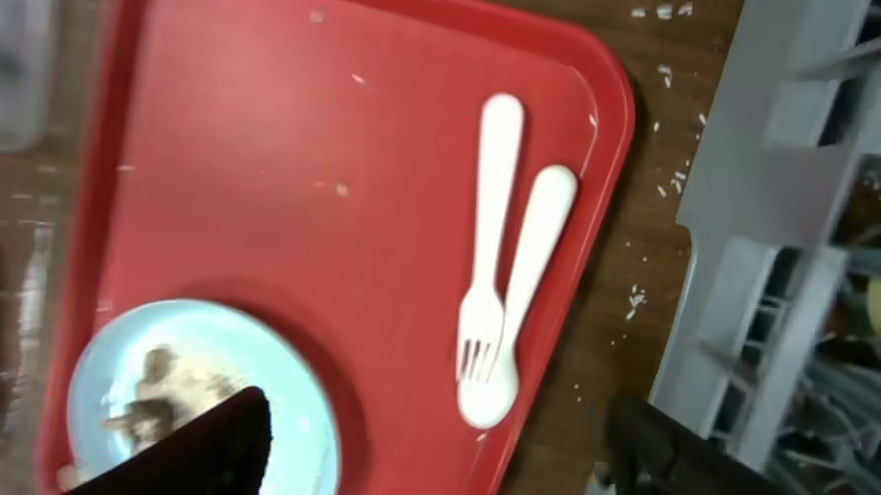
What direction, left or right, puts the gripper in line with the light blue plate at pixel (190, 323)? left
left or right of the jaws: the red serving tray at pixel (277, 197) left
Camera distance of the red serving tray? Give it in mm. 272
